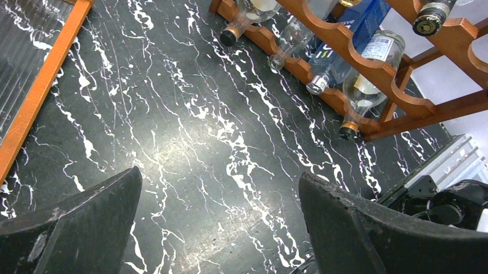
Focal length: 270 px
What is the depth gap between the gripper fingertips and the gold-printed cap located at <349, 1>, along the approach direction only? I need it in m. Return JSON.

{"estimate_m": 0.219}

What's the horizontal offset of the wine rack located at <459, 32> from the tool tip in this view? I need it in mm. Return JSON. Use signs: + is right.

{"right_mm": 291}

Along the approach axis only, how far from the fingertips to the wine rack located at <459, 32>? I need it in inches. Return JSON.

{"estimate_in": 8.7}

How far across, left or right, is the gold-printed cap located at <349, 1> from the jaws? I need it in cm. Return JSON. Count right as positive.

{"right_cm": 14.2}

